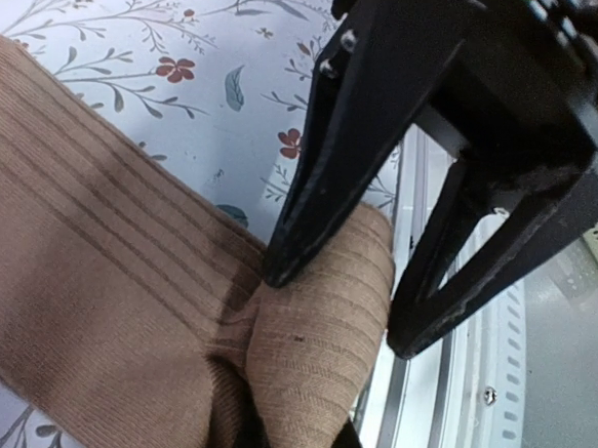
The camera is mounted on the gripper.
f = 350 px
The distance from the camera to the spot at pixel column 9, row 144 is 79 mm.
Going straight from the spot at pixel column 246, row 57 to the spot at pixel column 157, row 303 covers 127 mm.
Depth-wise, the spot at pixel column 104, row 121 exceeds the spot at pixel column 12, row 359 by 42 mm.
